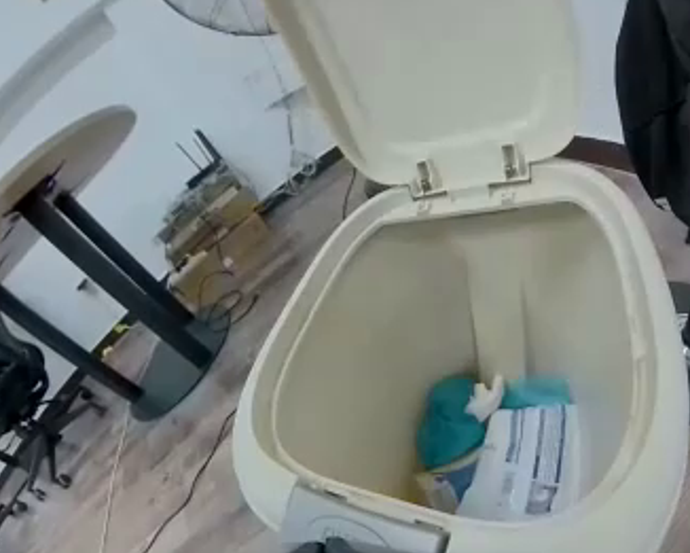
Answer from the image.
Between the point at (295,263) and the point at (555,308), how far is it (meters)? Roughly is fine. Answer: approximately 1.11 m
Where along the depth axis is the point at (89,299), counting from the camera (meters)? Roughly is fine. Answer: approximately 1.75 m
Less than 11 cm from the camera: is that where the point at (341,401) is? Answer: no
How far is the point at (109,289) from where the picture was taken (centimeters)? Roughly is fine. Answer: approximately 89 cm
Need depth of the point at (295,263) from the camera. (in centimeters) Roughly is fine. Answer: approximately 132 cm
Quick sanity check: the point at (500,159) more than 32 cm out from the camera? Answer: no
